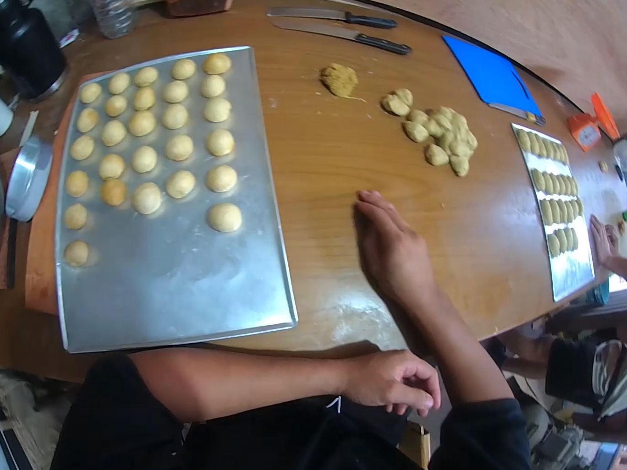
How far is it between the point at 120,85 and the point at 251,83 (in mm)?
220

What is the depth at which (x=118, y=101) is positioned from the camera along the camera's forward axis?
0.320 meters

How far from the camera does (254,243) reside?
33.7 cm

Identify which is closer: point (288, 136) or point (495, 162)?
point (288, 136)

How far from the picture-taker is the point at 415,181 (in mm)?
438

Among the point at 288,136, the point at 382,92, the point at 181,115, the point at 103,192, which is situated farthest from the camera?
the point at 382,92

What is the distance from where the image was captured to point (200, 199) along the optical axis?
335 millimetres

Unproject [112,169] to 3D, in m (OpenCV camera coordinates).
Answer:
(-0.263, -0.089, 0.296)

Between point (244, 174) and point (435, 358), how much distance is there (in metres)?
0.374

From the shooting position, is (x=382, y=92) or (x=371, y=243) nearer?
(x=371, y=243)

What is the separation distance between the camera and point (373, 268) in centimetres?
36.9

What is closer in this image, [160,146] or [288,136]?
[160,146]

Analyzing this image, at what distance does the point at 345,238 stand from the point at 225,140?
209mm

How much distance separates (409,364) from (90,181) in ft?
1.598

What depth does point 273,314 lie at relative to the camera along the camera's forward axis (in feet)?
1.048

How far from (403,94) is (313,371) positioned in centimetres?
47.4

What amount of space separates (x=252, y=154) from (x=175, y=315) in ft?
0.750

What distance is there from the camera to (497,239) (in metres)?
0.459

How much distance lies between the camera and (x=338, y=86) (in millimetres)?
430

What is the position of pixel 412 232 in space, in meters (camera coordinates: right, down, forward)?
(0.128, -0.004, 0.353)

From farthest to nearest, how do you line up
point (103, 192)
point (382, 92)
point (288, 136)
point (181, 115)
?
point (382, 92) → point (288, 136) → point (181, 115) → point (103, 192)

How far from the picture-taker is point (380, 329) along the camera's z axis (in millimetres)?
374

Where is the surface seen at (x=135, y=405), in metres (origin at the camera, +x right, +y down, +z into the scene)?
(-0.195, 0.187, 0.222)
